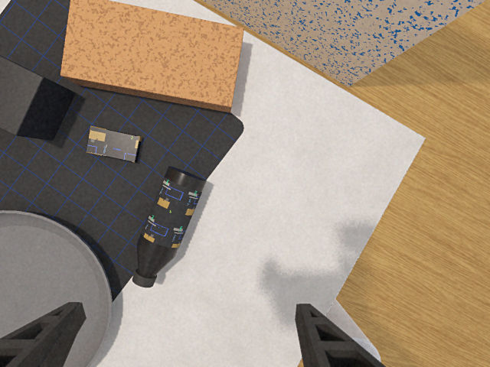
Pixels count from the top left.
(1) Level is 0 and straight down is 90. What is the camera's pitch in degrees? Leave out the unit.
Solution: 85
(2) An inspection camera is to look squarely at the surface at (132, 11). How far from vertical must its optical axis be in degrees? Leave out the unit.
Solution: 0
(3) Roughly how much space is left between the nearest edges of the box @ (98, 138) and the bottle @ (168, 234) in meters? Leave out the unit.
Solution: 0.049
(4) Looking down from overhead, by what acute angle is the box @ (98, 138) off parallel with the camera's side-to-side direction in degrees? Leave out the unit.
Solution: 12
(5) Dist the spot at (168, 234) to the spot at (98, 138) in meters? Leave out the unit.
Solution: 0.164
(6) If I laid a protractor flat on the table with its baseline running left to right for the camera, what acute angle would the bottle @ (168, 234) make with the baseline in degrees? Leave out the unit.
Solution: 67
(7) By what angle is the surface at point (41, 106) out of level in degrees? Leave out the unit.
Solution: 90
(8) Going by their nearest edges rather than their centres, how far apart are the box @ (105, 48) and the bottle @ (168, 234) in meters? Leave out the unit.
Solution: 0.089
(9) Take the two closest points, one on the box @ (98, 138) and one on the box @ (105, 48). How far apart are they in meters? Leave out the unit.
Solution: 0.053
